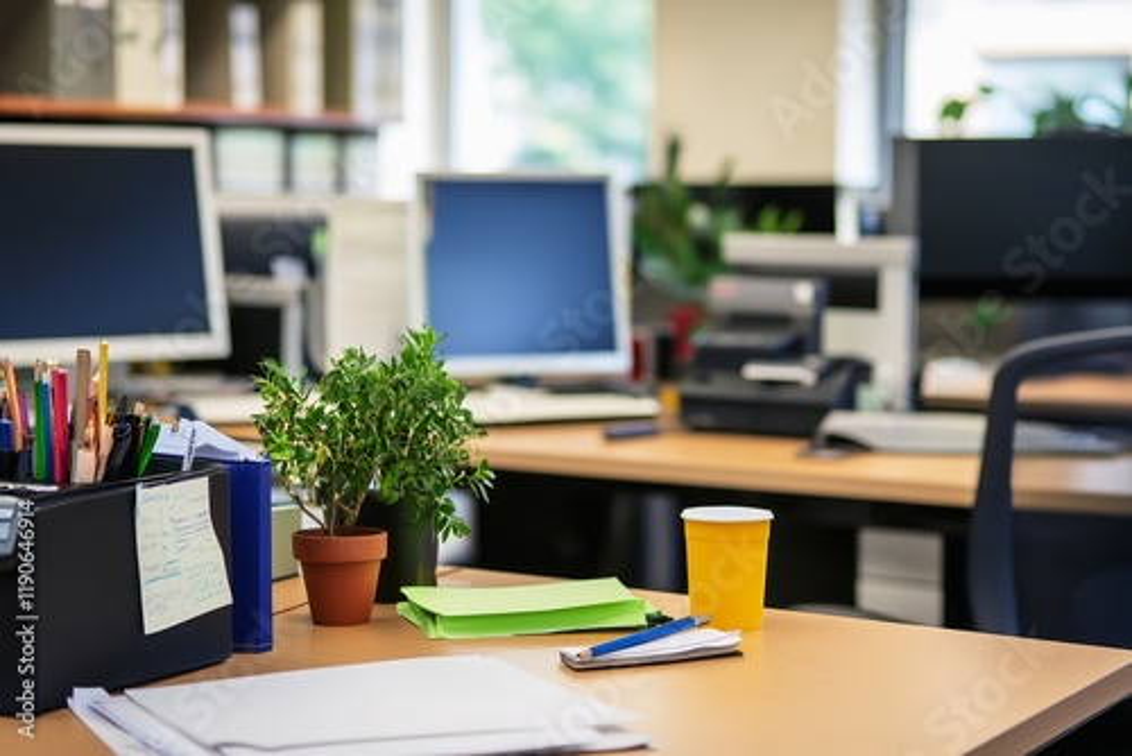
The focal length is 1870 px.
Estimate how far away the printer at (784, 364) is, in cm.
341.8
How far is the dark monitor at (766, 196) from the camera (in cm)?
504.7
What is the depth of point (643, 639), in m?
1.631
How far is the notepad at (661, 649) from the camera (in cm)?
162.5
